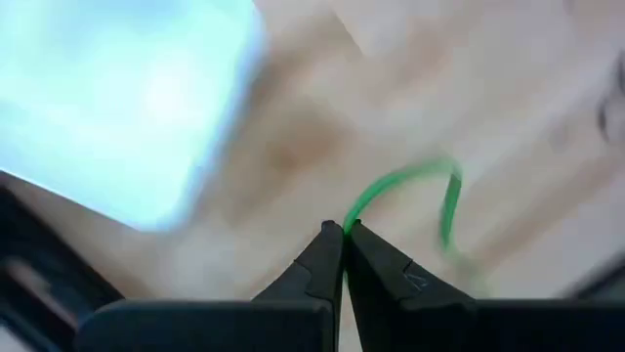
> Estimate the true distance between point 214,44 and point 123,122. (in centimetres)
around 9.1 cm
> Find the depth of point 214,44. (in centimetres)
around 22.7 cm
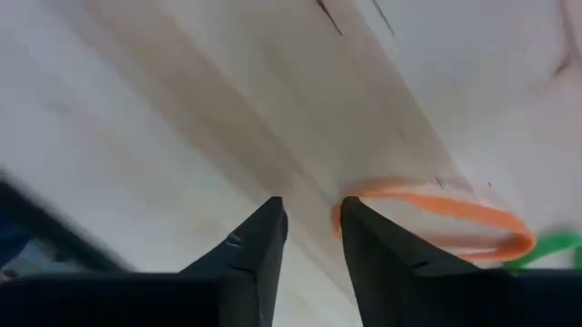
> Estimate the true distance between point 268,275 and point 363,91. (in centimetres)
around 6.4 cm
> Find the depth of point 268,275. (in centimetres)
around 6.9 cm
